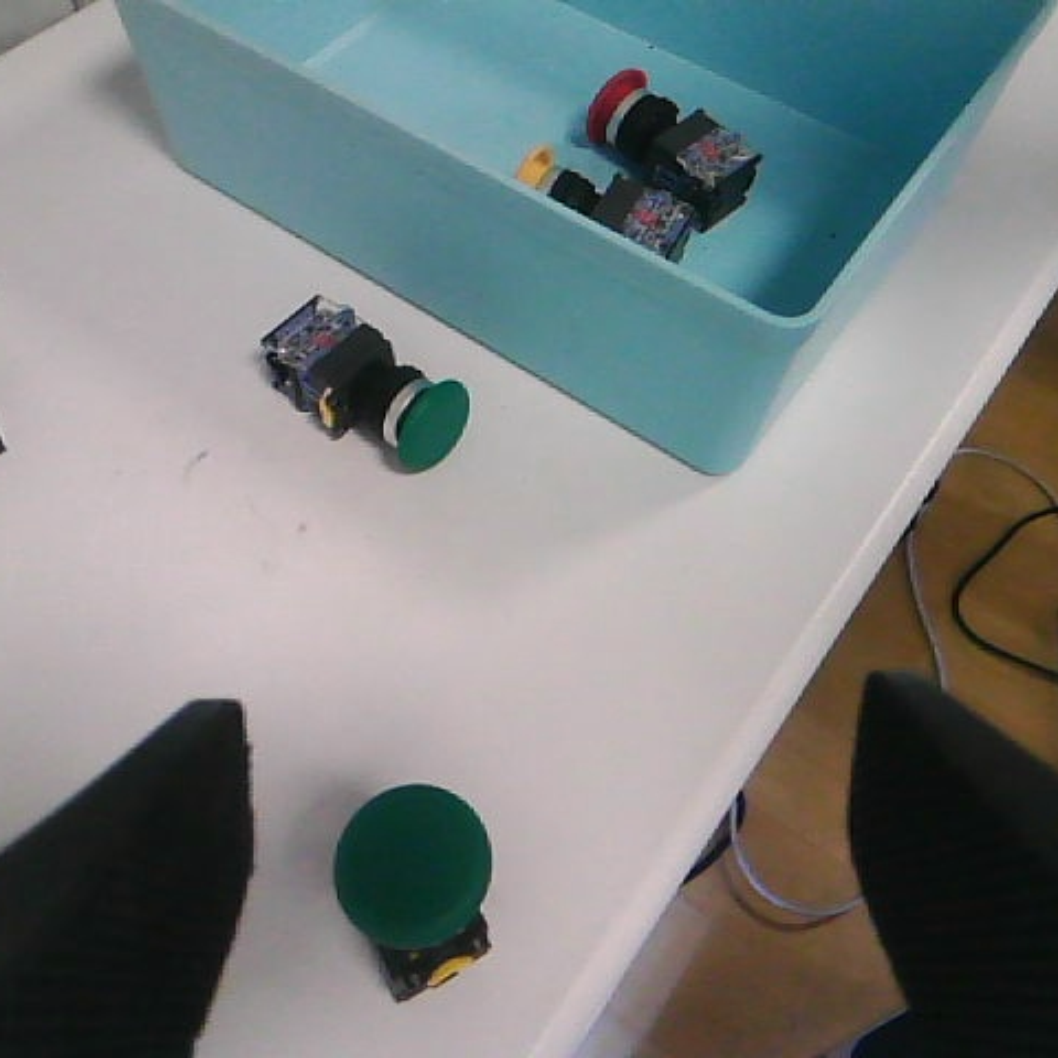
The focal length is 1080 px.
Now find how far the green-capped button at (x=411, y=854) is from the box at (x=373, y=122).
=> ~24.7 cm.
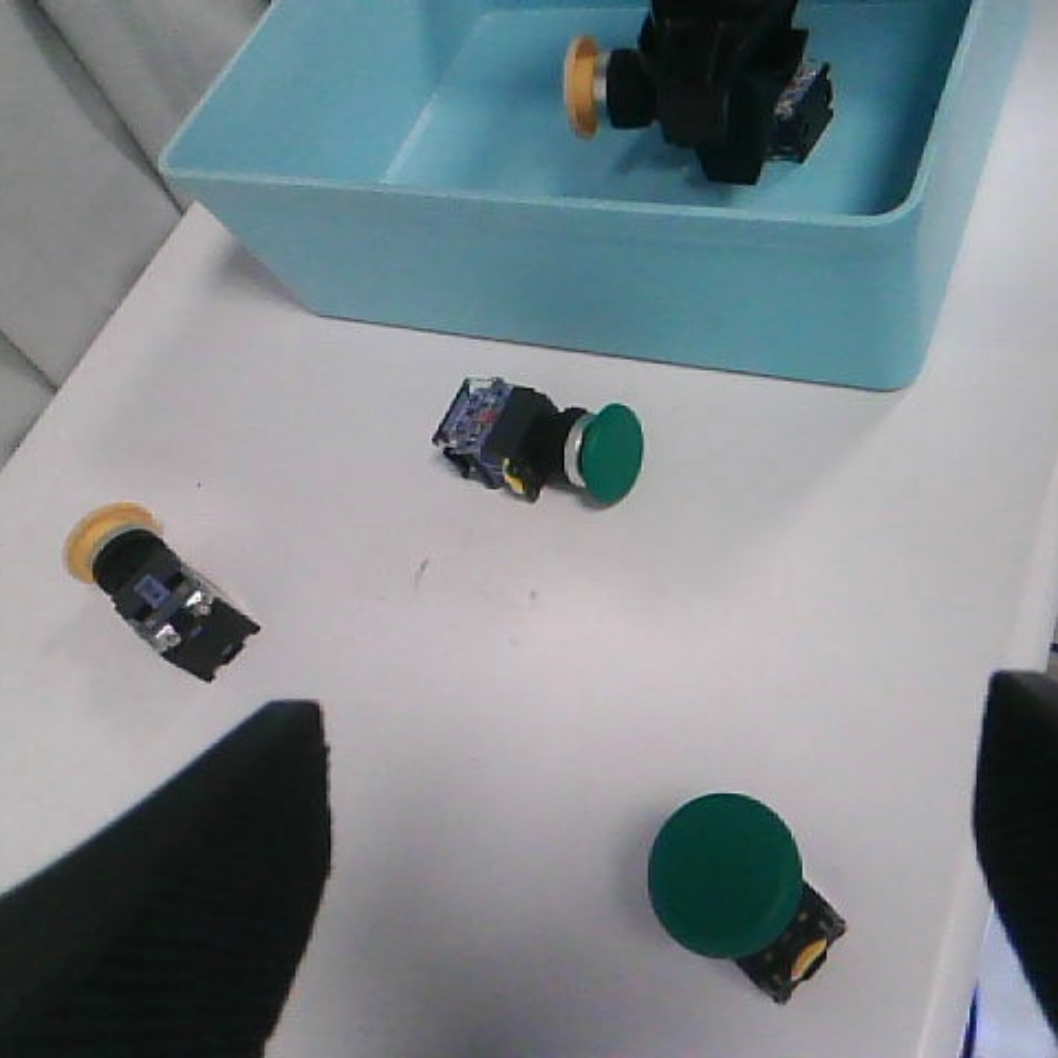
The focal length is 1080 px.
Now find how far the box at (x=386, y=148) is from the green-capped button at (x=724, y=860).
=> ~42.2 cm.
